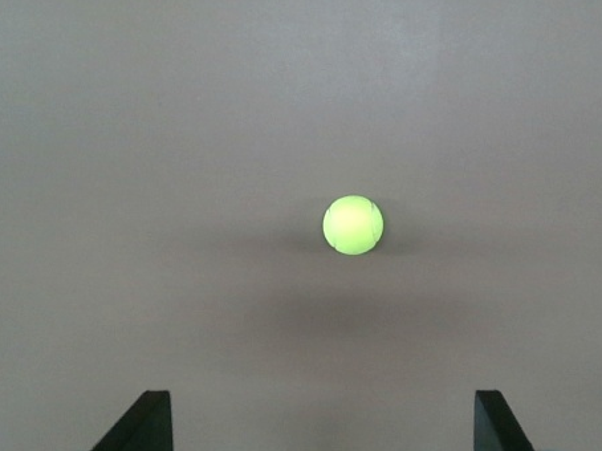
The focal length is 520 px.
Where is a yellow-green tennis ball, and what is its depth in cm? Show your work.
Position in the image: (354, 224)
Opposite edges: (353, 195), (353, 254)
Apparent span = 254 - 195 = 59 px
True span ≈ 6.4 cm
Depth = focal length * true span / apparent span = 520 * 6.4 / 59 = 56.4 cm
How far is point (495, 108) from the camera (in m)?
0.564
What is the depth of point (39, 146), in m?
0.590
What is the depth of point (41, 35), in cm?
56.7
